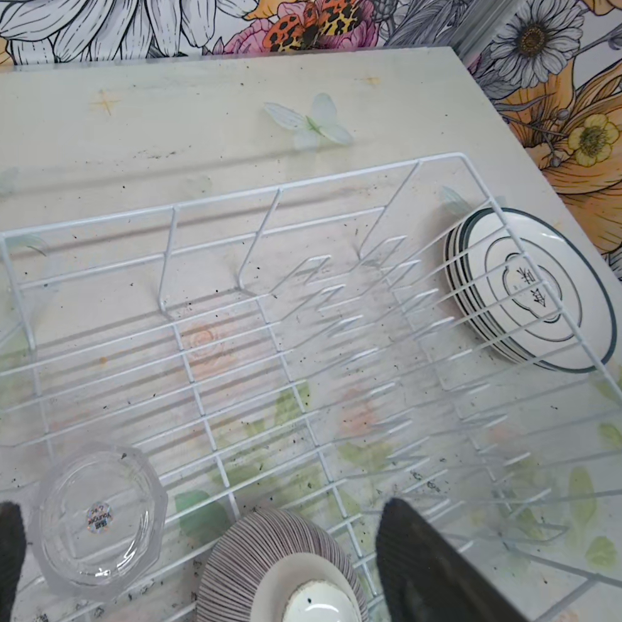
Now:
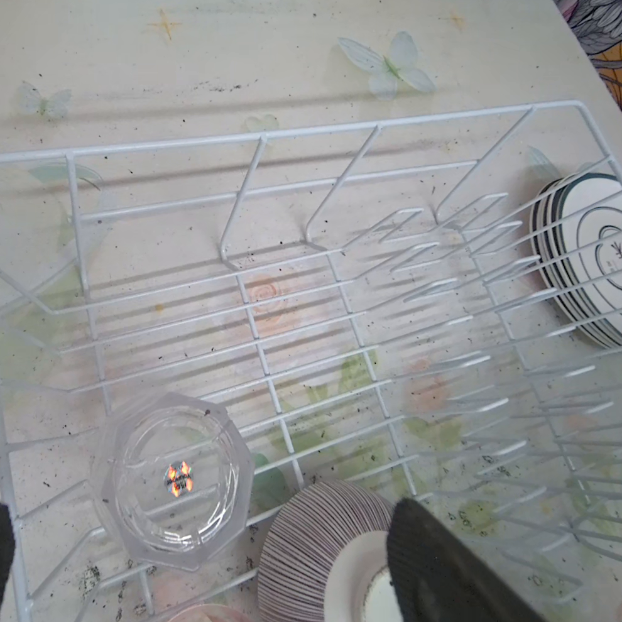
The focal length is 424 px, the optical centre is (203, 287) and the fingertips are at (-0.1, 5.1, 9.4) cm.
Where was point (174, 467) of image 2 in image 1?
[95, 508]
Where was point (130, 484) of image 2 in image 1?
[55, 526]
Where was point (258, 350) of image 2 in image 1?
[194, 393]
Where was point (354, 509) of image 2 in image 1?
[279, 534]
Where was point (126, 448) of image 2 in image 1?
[50, 495]
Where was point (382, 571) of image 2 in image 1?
[298, 589]
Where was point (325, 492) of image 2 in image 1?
[255, 522]
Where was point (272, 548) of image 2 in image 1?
[208, 580]
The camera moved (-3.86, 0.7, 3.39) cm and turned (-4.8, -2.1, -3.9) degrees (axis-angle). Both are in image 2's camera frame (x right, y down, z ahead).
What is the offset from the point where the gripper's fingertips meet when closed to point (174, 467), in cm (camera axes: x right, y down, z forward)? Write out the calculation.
Match in image 1: (95, 508)
Lens distortion: small
Without the rotation = (95, 508) rotated by (4.8, 2.1, 3.9) degrees = (102, 456)
Shift in x = 102 - 174 = -72 px
Pixels from centre = 102 - 203 = -101 px
Depth = (focal length * move right - pixels from centre * move ahead) / shift = (424 * (-3.86) - (-101) * 3.39) / (-72) = (-1636.64 - (-342.39)) / (-72) = -1294.25 / (-72) = 18.0 cm
Right of the camera ≈ -1.3 cm
Down from the camera ≈ 7.2 cm
Offset = (right, down, depth) - fingertips = (-1.3, 7.2, 18.0) - (-0.1, 5.1, 9.4) = (-1.2, 2.1, 8.6) cm
Between the fingers? no
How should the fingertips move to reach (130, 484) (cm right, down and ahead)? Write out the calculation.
Match in image 1: (55, 526)
Lens distortion: small
Without the rotation = (55, 526) rotated by (4.8, 2.1, 3.9) degrees = (64, 469)
Shift in x = 64 - 130 = -66 px
Pixels from centre = 64 - 203 = -139 px
Depth = (focal length * move right - pixels from centre * move ahead) / shift = (424 * (-3.86) - (-139) * 3.39) / (-66) = (-1636.64 - (-471.21)) / (-66) = -1165.43 / (-66) = 17.7 cm
Right of the camera ≈ -3.0 cm
Down from the camera ≈ 7.7 cm
Offset = (right, down, depth) - fingertips = (-3.0, 7.7, 17.7) - (-0.1, 5.1, 9.4) = (-2.9, 2.6, 8.3) cm
Between the fingers? no
